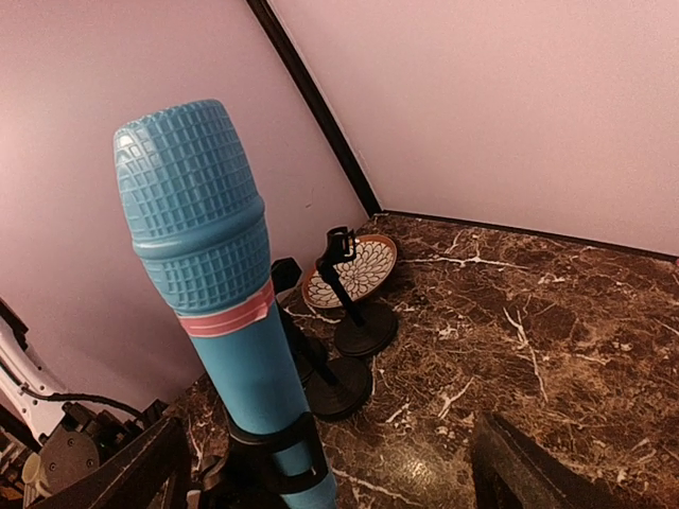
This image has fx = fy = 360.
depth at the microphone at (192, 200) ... 90 millimetres
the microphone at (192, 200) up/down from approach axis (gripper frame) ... Up 61 millimetres
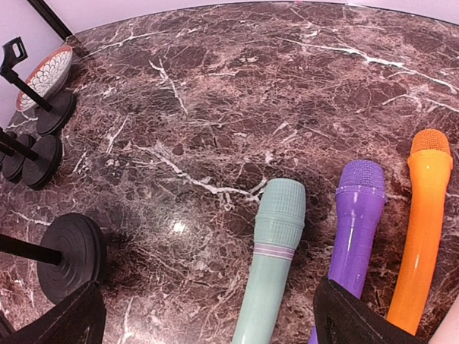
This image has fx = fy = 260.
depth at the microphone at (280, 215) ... 209 millimetres
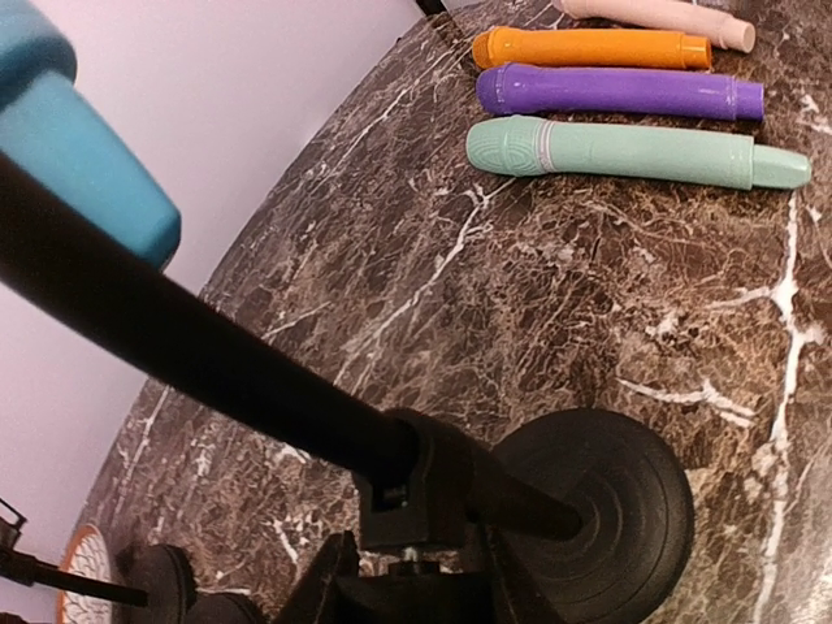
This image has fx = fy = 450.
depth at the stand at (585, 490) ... 168 millimetres
